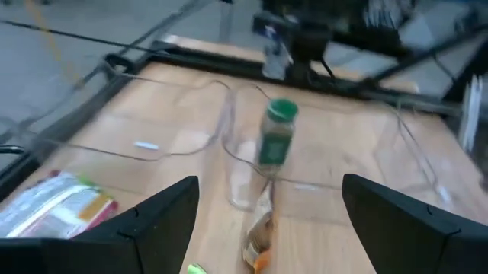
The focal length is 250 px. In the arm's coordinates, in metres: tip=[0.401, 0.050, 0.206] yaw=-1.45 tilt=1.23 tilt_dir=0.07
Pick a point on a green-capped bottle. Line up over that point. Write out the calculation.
Green-capped bottle: pixel (276, 141)
Where the gripper would land: below the picture
Error right in the picture ≈ 0.050 m
Error up in the picture ≈ 0.195 m
Picture right, in the arm's axes = (cos(yaw), sin(yaw)) = (cos(-1.45), sin(-1.45)) = (0.121, -0.993)
Picture up, in the arm's axes = (-sin(yaw), cos(yaw)) = (0.993, 0.121)
Move = error right × picture right + error up × picture up = 0.050 × (0.121, -0.993) + 0.195 × (0.993, 0.121) = (0.200, -0.026) m
Target = tip + move = (0.401, 0.050) + (0.200, -0.026) = (0.601, 0.024) m
Length of the move = √(0.200² + (-0.026)²) = 0.202 m
Lined up already (within 0.02 m)? 0.202 ≥ 0.02, so no
